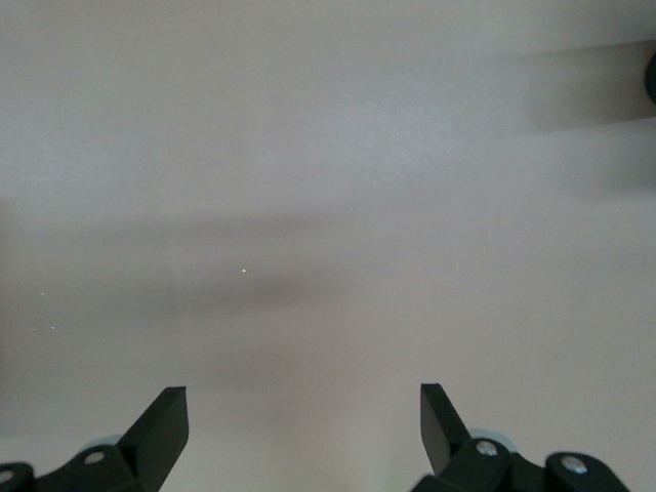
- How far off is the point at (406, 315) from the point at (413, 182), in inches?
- 7.8 inches
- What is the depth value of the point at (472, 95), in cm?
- 53.8 centimeters
